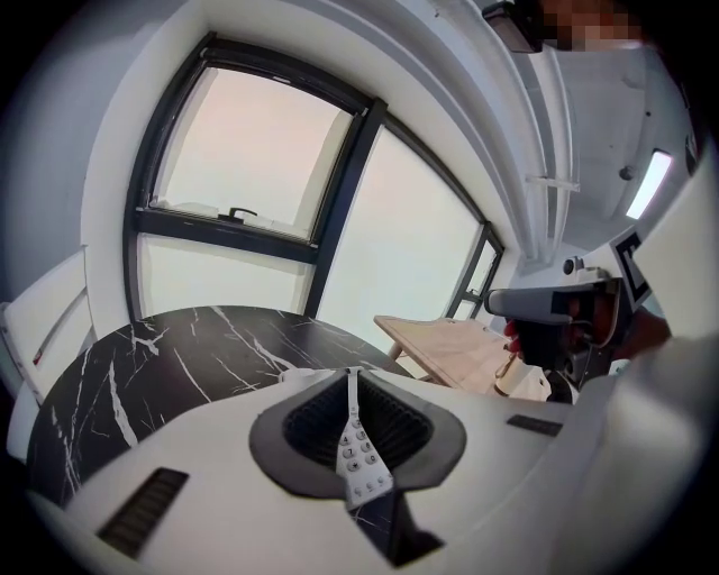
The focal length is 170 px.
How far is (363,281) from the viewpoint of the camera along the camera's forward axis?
110.3 centimetres

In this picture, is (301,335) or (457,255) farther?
(457,255)

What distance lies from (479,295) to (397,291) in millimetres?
1708

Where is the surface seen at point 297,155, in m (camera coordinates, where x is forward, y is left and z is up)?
(0.652, 0.277, 0.620)

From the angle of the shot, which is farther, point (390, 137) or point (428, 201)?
point (428, 201)

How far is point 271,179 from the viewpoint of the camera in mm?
647

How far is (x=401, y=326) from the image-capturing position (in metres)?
0.712

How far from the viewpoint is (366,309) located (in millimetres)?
1208

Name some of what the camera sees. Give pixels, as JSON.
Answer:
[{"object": "grey-buttoned keypad", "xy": [363, 461]}]

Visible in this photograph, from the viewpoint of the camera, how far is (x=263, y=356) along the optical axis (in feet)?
1.113

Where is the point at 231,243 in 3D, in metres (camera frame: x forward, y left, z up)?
(0.629, 0.540, 0.194)

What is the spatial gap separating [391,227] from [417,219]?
0.808ft

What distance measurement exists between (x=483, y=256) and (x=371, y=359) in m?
2.164

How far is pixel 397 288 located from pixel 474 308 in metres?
1.750

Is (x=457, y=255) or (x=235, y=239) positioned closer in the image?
(x=235, y=239)

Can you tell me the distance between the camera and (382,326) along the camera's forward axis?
2.172 ft

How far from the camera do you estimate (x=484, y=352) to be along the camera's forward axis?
715 mm

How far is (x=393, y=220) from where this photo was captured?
104.3cm
